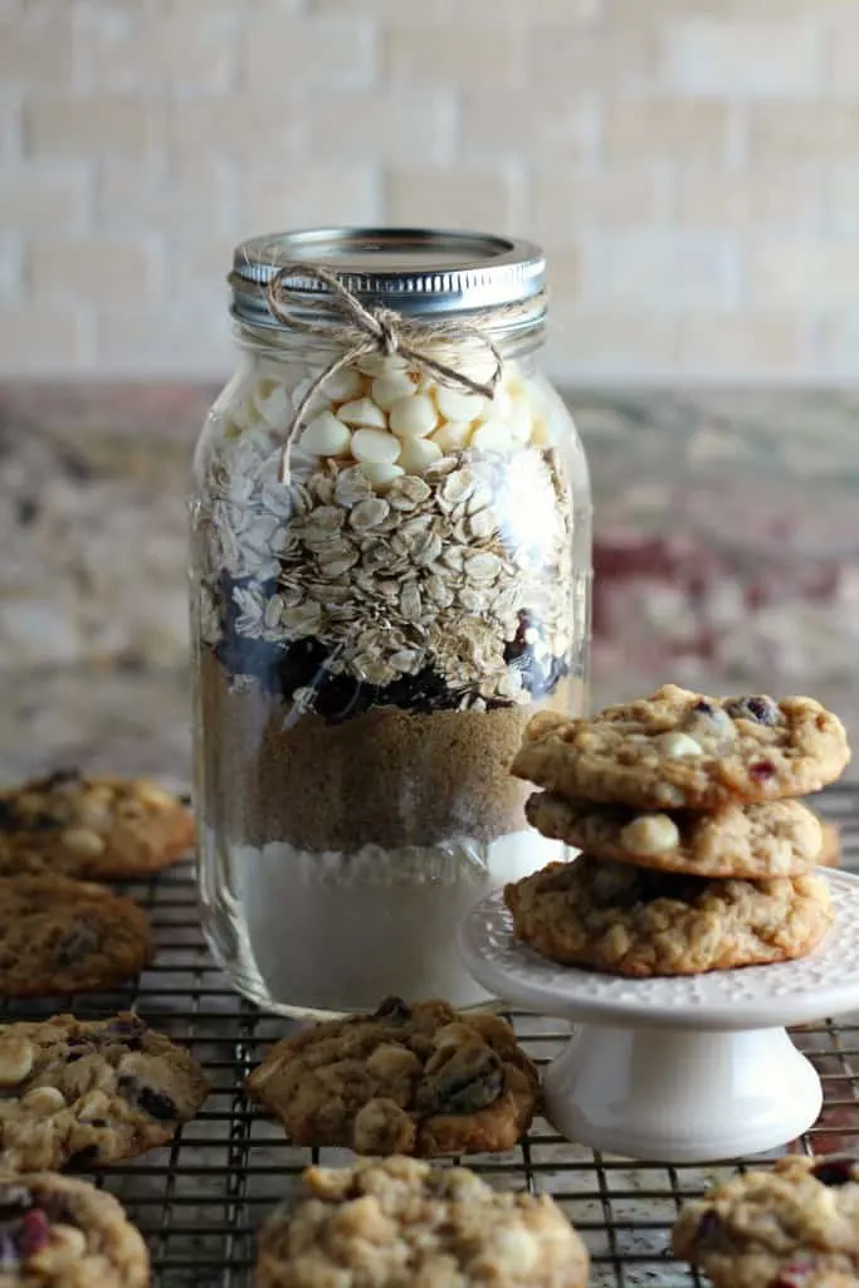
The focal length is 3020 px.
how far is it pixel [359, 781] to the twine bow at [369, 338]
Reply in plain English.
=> The direct distance between pixel [359, 781] and the twine bow at [369, 338] works out to 4.1 inches.
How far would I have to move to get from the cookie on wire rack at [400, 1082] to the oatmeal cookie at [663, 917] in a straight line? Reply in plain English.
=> The oatmeal cookie at [663, 917] lies at a distance from the cookie on wire rack at [400, 1082] of about 2.7 inches.
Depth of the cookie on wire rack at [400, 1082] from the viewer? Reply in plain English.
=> Looking through the camera, the cookie on wire rack at [400, 1082] is about 25.8 inches away.
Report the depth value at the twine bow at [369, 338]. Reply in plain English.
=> The distance from the camera to the twine bow at [369, 338] is 26.9 inches.
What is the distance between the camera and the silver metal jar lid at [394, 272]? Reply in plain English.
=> The camera sees the silver metal jar lid at [394, 272] at a depth of 26.9 inches.
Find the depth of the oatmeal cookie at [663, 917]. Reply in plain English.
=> From the lens, the oatmeal cookie at [663, 917] is about 25.3 inches away.
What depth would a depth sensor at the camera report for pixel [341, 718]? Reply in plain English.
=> From the look of it, pixel [341, 718] is 27.5 inches from the camera.
